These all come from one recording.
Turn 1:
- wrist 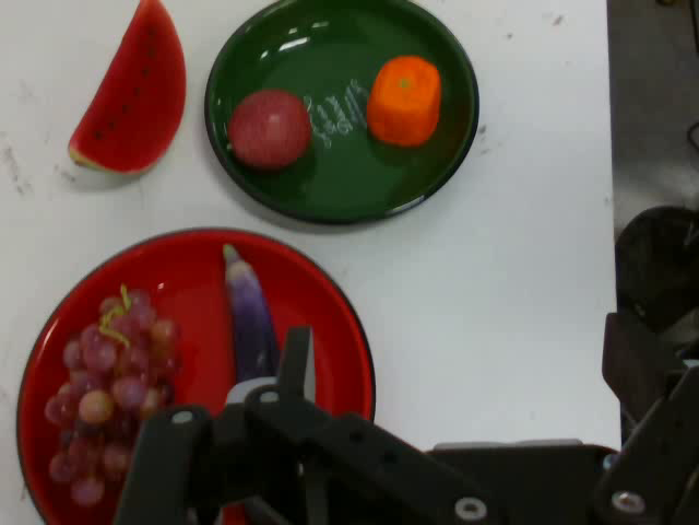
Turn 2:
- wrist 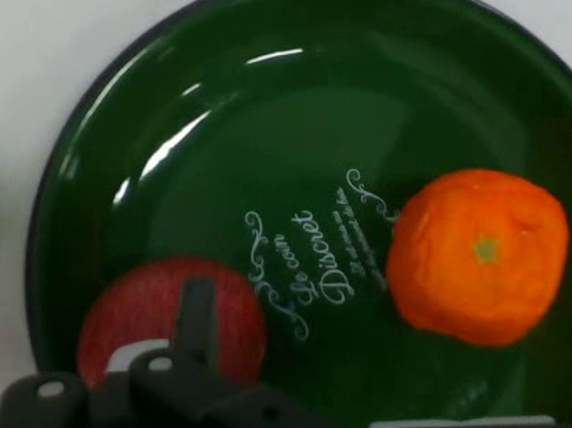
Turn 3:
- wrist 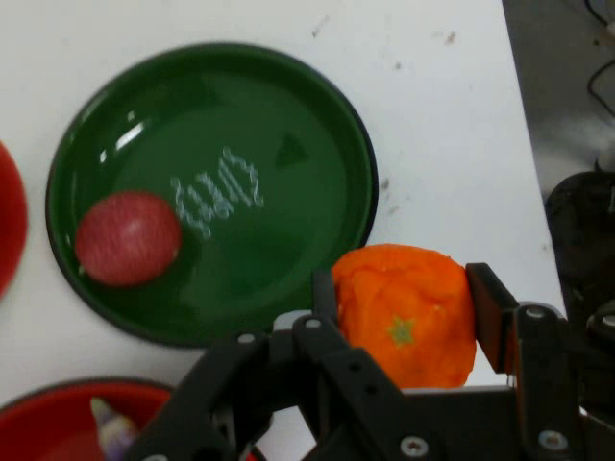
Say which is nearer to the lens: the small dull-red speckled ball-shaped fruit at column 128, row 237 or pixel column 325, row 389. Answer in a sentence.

Of the two, the small dull-red speckled ball-shaped fruit at column 128, row 237 and pixel column 325, row 389, the one nearest the camera is pixel column 325, row 389.

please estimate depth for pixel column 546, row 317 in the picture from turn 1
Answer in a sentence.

From the lens, pixel column 546, row 317 in the picture from turn 1 is about 508 mm away.

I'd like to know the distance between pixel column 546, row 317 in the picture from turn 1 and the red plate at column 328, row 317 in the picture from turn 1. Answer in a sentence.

distance from pixel column 546, row 317 in the picture from turn 1 to the red plate at column 328, row 317 in the picture from turn 1 is roughly 168 mm

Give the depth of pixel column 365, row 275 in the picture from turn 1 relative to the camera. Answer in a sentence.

Along the camera's viewing axis, pixel column 365, row 275 in the picture from turn 1 is 522 mm out.

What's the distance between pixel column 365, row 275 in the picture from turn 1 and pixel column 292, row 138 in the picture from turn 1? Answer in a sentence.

Measured point to point, pixel column 365, row 275 in the picture from turn 1 and pixel column 292, row 138 in the picture from turn 1 are 122 mm apart.

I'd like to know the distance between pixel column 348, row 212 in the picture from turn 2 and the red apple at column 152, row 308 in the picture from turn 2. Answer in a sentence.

The distance of pixel column 348, row 212 in the picture from turn 2 from the red apple at column 152, row 308 in the picture from turn 2 is about 97 mm.

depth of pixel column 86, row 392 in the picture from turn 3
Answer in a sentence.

Along the camera's viewing axis, pixel column 86, row 392 in the picture from turn 3 is 349 mm out.

